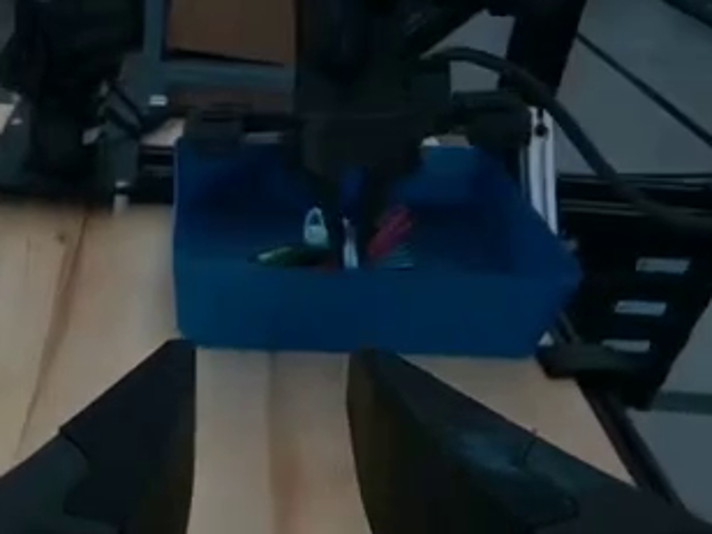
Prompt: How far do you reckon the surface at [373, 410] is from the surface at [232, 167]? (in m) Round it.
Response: approximately 0.51 meters

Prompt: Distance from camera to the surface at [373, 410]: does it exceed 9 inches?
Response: no

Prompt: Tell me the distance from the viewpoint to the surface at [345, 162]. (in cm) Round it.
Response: approximately 40 centimeters

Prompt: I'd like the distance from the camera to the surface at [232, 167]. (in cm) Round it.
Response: approximately 59 centimeters

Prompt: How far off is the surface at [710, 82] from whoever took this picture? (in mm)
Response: approximately 3883 millimeters

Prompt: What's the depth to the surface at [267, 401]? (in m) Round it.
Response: approximately 0.44 meters

